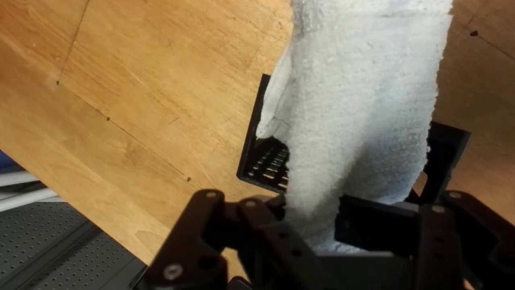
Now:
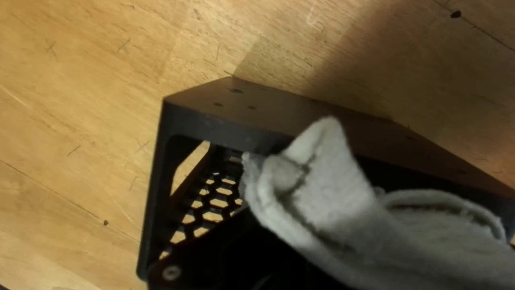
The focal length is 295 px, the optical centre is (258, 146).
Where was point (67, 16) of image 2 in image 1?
[186, 23]
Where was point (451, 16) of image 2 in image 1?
[470, 34]
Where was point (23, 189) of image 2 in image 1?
[130, 149]
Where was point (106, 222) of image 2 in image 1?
[189, 179]
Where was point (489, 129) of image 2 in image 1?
[498, 120]
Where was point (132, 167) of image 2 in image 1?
[216, 136]
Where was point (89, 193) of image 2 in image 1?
[179, 155]
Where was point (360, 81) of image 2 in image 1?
hidden
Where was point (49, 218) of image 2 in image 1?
[145, 172]
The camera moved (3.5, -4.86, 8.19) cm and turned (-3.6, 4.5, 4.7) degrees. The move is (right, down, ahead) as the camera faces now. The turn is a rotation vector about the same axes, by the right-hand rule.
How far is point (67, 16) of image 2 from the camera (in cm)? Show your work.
Same point in image 1: (186, 23)
Lens distortion: small
Without the rotation = (186, 23) rotated by (3.6, -4.5, -4.7) degrees = (147, 5)
Disparity in x = 147 − 67 = 80 px
Pixels from centre = 147 − 258 = -111 px
Depth = (focal length × move right − pixels from centre × move ahead) ÷ disparity = (295 × 3.5 − (-111) × 8.19) ÷ 80 = (1032.5 − (-909.09)) ÷ 80 = 1941.59 ÷ 80 = 24.3 cm
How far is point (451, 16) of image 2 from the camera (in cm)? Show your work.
Same point in image 1: (470, 34)
Lens distortion: small
Without the rotation = (470, 34) rotated by (3.6, -4.5, -4.7) degrees = (432, 3)
Disparity in x = 432 − 451 = -19 px
Pixels from centre = 432 − 258 = 174 px
Depth = (focal length × move right − pixels from centre × move ahead) ÷ disparity = (295 × 3.5 − 174 × 8.19) ÷ (-19) = (1032.5 − 1425.06) ÷ (-19) = -392.56 ÷ (-19) = 20.7 cm
